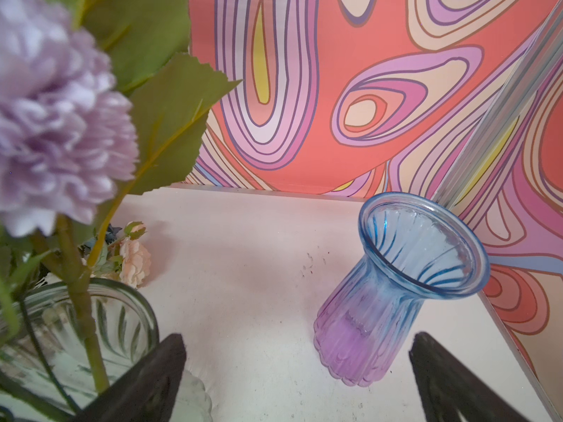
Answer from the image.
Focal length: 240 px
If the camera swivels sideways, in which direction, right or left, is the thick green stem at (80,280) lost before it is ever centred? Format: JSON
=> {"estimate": "right"}
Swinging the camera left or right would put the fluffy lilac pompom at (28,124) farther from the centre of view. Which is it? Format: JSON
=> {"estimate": "right"}
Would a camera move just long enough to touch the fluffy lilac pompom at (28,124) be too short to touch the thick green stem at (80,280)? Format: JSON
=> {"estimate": "yes"}
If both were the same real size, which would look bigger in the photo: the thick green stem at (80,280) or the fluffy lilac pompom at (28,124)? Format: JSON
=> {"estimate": "the fluffy lilac pompom"}
